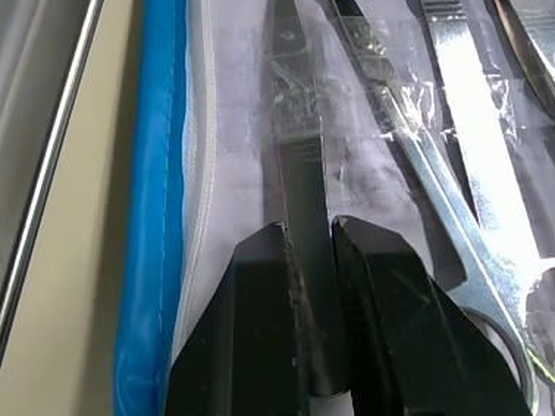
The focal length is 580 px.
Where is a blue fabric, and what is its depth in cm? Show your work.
Pixel: (154, 235)
Opposite edges: (131, 188), (183, 192)
Size in pixels = √((183 − 131)² + (192 − 188)²) = 52 px
Physical size ≈ 1.0 cm
Depth = focal length × physical size ÷ size in pixels = 580 × 1.0 ÷ 52 = 11.2 cm
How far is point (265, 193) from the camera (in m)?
0.116
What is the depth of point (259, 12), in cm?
14.0
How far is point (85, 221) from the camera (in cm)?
12.3
